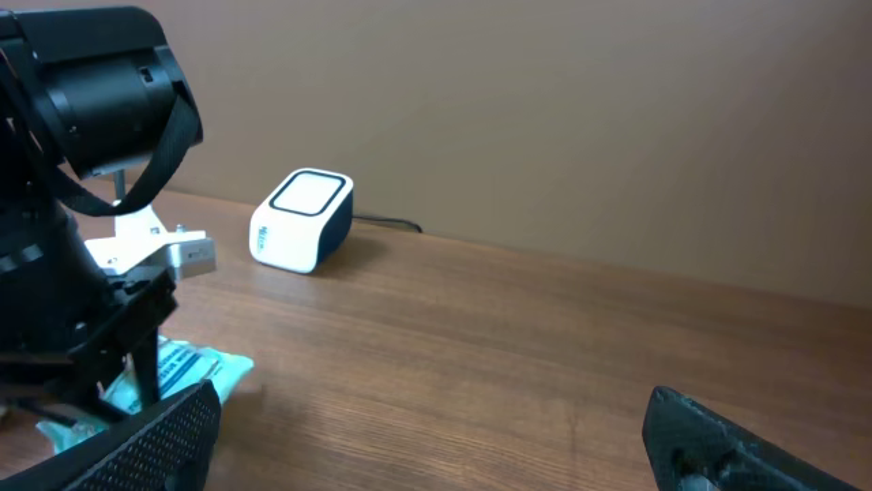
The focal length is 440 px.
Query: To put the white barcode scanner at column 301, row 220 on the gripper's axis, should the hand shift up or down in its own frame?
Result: down
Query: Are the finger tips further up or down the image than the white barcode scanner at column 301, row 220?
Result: down
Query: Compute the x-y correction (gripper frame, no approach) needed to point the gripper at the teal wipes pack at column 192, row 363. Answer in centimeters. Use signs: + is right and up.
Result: (-16.5, -12.8)
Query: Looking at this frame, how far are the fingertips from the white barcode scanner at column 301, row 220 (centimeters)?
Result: 42.9
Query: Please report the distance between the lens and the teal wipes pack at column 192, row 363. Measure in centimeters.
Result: 30.1
